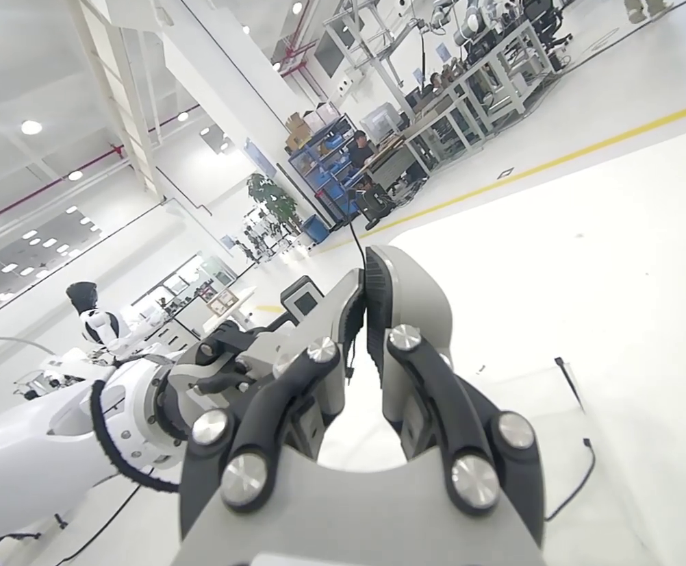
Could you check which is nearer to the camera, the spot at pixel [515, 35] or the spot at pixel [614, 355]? The spot at pixel [614, 355].
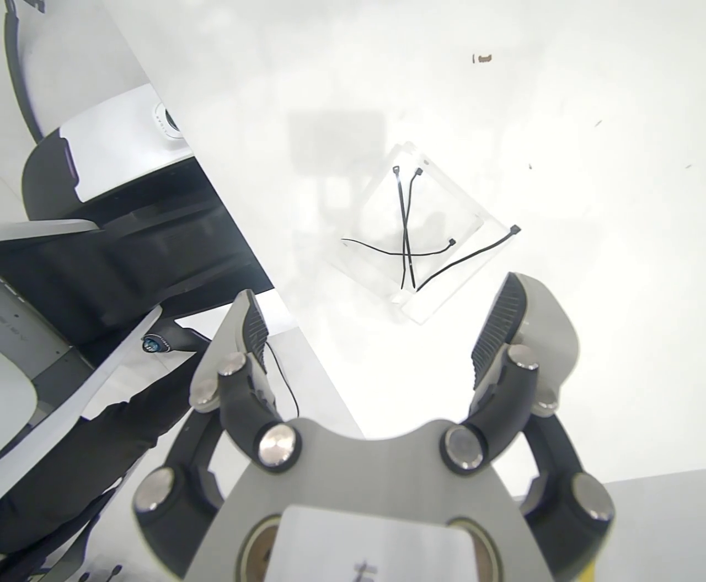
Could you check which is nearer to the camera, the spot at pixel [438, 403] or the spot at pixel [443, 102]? The spot at pixel [443, 102].
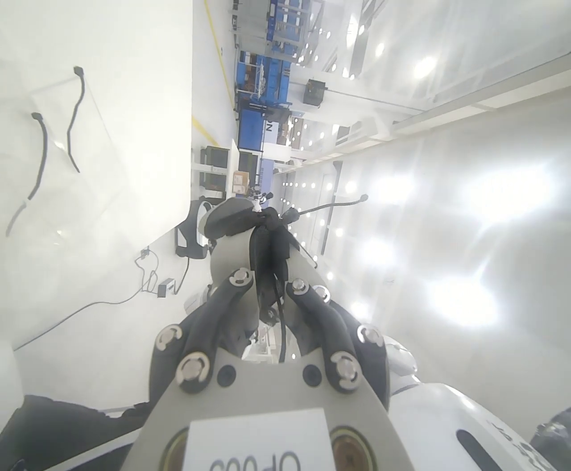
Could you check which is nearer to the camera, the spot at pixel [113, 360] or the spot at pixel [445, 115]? The spot at pixel [113, 360].
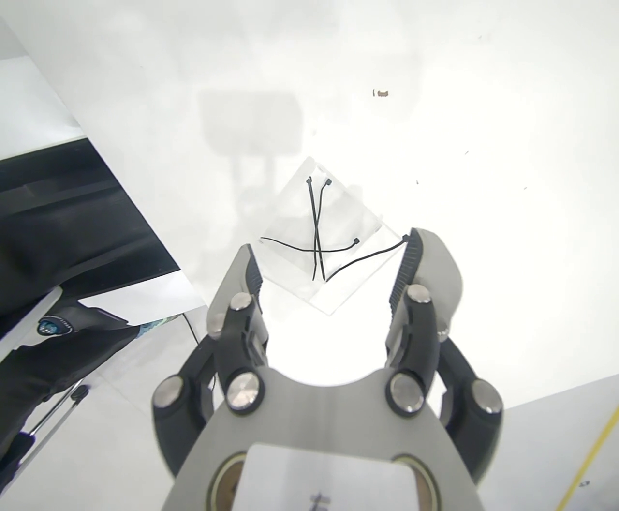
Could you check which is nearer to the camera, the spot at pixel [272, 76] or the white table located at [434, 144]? The spot at pixel [272, 76].
